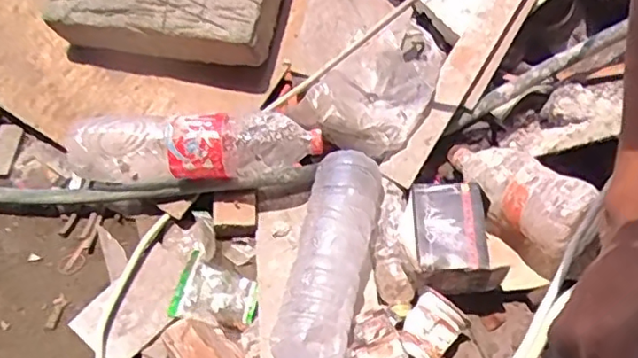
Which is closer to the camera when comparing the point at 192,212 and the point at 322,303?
the point at 322,303

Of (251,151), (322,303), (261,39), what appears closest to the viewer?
(322,303)

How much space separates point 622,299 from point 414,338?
1.435 feet

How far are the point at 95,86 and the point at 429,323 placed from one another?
0.586 m

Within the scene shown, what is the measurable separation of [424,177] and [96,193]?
1.455 feet

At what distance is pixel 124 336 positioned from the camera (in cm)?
74.8

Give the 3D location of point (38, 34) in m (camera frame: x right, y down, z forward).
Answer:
(-0.431, -0.223, 0.950)

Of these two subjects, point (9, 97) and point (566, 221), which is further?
point (9, 97)

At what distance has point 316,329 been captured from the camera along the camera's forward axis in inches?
26.43

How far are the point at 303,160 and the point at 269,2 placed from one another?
236 millimetres

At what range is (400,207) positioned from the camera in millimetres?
825

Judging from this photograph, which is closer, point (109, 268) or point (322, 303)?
point (322, 303)

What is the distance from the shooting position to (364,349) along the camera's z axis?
0.719m

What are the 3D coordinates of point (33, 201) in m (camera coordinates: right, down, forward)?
(-0.386, 0.031, 0.835)

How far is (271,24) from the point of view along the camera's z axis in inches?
34.94

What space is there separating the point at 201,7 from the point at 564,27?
537 millimetres

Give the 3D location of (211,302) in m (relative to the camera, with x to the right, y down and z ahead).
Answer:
(-0.137, 0.158, 0.789)

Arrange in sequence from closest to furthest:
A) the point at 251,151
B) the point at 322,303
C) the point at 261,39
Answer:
1. the point at 322,303
2. the point at 251,151
3. the point at 261,39

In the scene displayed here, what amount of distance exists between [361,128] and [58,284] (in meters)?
0.438

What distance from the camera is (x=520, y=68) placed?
920mm

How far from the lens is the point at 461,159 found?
84.4 cm

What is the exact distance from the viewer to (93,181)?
816mm

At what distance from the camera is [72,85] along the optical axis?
926 millimetres
